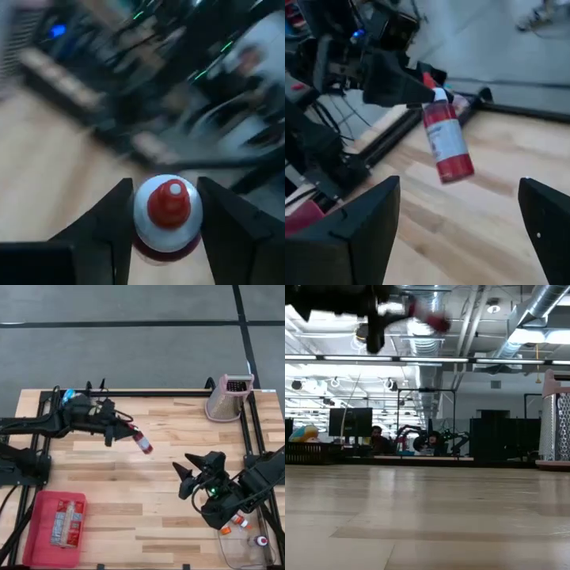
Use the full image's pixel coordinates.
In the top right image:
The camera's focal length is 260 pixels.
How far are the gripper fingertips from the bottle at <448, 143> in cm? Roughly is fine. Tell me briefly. Distance from the fingertips to the bottle at <448, 143>: 15 cm.
